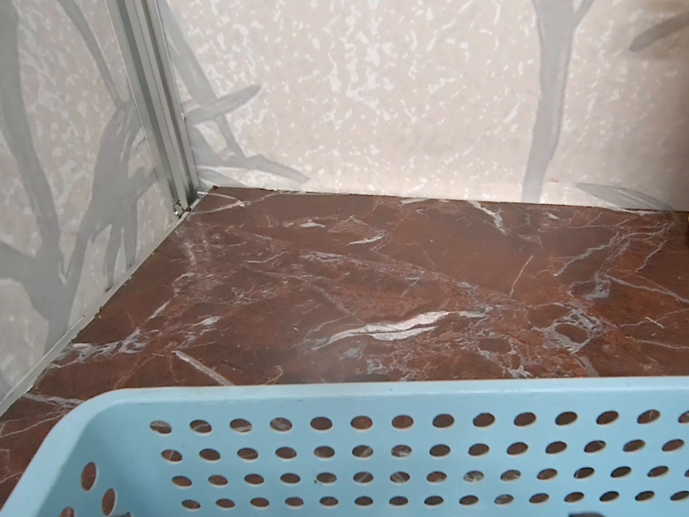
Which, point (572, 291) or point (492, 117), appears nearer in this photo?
point (572, 291)

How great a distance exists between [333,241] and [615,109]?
286mm

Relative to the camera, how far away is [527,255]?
14.16 inches

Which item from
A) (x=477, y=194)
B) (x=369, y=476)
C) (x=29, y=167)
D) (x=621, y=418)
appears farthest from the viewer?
(x=477, y=194)

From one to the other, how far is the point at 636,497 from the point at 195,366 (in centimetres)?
24.3

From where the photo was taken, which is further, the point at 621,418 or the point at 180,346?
the point at 180,346

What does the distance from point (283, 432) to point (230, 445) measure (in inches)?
0.84

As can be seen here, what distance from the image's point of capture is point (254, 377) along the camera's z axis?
0.27m

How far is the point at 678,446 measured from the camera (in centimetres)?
16.2

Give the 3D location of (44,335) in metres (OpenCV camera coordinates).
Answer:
(-0.248, 0.060, 0.364)

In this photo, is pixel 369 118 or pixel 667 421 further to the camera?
pixel 369 118

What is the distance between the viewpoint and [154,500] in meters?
0.17

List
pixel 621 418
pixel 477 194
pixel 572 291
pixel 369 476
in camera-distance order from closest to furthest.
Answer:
pixel 621 418
pixel 369 476
pixel 572 291
pixel 477 194

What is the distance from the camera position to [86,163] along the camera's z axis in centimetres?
40.2

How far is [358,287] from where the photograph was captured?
336 millimetres

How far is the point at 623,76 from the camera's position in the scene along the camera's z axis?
39.9cm

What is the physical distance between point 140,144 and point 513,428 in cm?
45.2

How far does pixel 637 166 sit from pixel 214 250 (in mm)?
410

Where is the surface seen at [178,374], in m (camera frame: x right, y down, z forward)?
(-0.104, 0.069, 0.275)

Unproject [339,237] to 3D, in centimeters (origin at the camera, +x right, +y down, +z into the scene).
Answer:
(-0.4, -1.6, 39.5)

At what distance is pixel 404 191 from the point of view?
490 millimetres

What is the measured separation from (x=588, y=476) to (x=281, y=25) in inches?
16.47

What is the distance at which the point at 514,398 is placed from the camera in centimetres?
14.9
